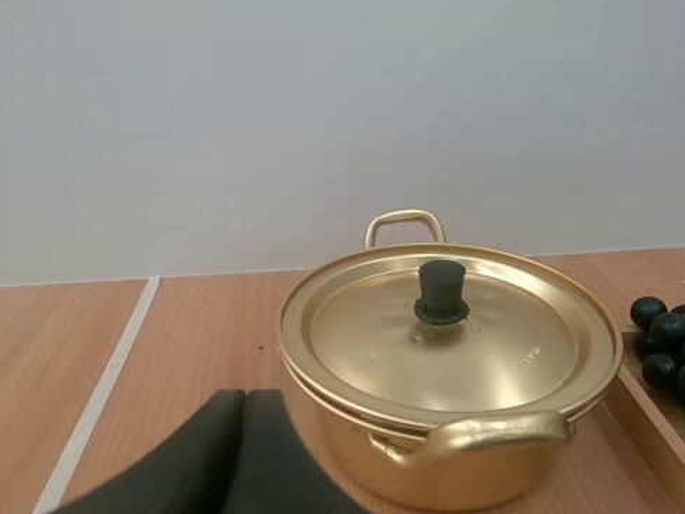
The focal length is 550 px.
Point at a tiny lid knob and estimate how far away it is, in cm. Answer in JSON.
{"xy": [443, 291], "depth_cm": 27.3}
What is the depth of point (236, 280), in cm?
49.5
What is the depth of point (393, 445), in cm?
23.7
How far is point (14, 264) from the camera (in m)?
0.504
